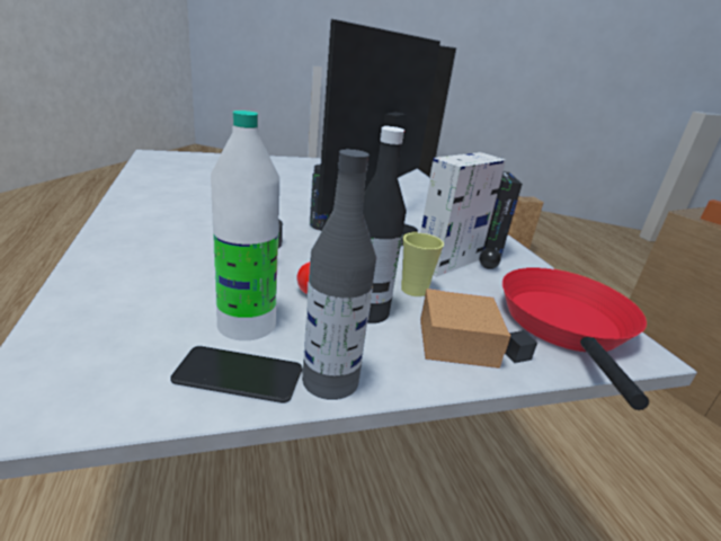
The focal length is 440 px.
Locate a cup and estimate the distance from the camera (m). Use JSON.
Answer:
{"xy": [419, 262], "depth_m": 0.773}

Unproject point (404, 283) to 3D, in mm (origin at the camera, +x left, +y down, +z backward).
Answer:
(-82, 24, -812)

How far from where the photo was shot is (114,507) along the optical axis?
1131 millimetres

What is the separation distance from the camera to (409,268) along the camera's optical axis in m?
0.790

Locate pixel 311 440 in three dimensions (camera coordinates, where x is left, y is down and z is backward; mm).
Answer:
(154, 534, -1391)

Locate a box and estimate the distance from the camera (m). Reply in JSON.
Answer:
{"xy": [461, 206], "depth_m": 0.849}

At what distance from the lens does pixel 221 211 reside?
1.831 ft

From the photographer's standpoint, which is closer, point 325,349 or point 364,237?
point 364,237

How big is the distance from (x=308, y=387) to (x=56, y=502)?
100.8 centimetres

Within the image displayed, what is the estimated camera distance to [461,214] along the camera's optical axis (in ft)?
2.824

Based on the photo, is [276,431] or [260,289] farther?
[260,289]

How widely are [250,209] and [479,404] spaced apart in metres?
0.394

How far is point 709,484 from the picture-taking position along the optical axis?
141.2 cm

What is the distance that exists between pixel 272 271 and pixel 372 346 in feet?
0.615

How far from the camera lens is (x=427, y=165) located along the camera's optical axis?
8.761 feet

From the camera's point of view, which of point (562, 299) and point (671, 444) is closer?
point (562, 299)

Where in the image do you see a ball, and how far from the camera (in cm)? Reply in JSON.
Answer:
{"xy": [490, 258], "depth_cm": 92.8}

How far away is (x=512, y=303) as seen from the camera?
2.474ft

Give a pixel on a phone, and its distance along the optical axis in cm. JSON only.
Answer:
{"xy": [238, 374], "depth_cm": 56.6}

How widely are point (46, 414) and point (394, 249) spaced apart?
0.477 meters

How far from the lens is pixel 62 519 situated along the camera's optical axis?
109.1cm
